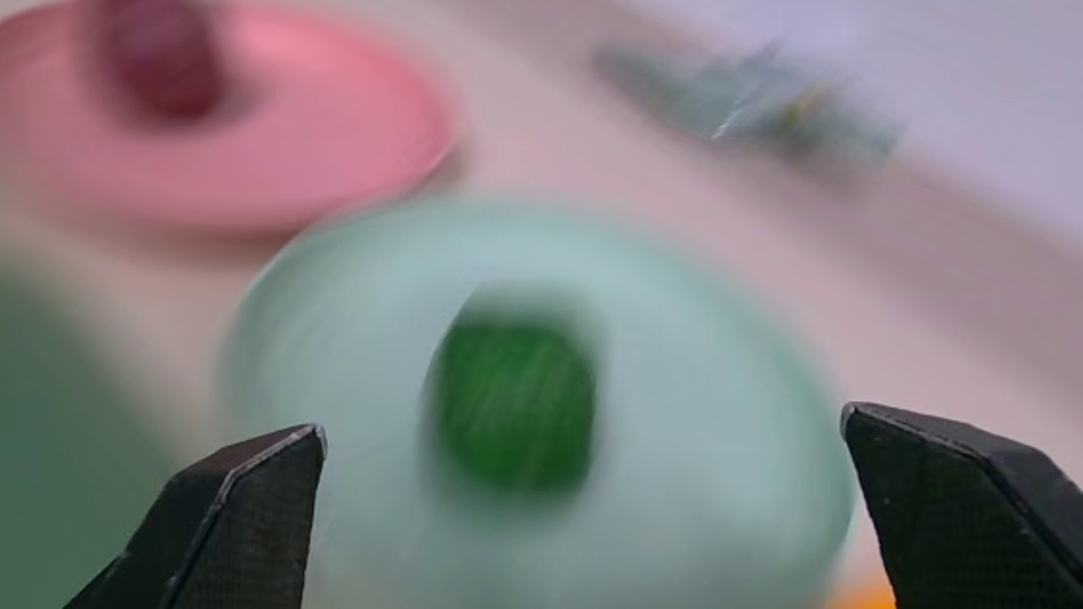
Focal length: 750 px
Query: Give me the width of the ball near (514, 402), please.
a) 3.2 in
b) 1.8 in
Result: b)
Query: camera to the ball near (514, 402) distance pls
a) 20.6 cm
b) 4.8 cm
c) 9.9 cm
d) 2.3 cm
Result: a)
